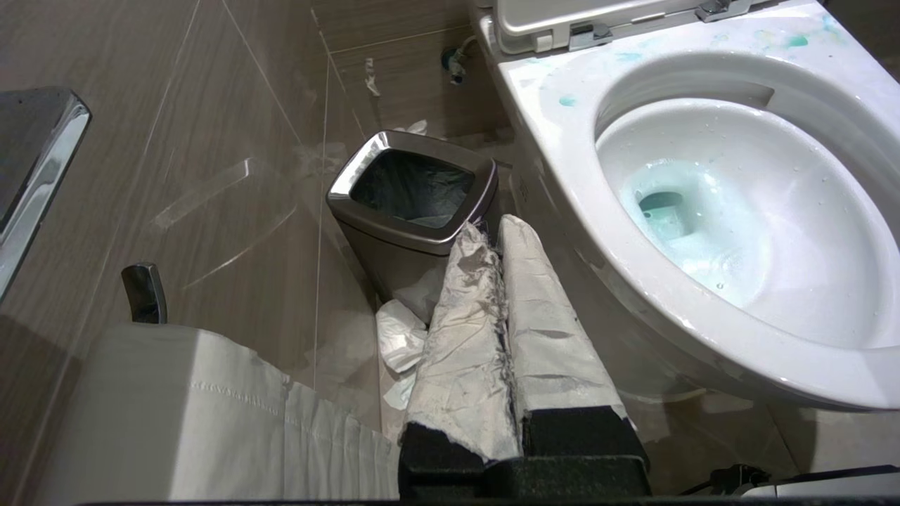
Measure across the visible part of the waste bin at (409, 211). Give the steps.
Physical span ≈ 23.7 cm
Opposite edges: (366, 272), (457, 146)
Span in the image = √((457 - 366)² + (272 - 146)²) = 155 px
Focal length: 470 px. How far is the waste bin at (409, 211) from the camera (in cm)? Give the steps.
Distance = focal length × physical span / span in the image = 470 × 23.7 / 155 = 71.9 cm
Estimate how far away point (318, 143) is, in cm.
72.4
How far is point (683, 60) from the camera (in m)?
0.53
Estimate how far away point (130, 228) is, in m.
0.27
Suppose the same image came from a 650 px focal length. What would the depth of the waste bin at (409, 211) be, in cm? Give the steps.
Distance = focal length × physical span / span in the image = 650 × 23.7 / 155 = 99.4 cm
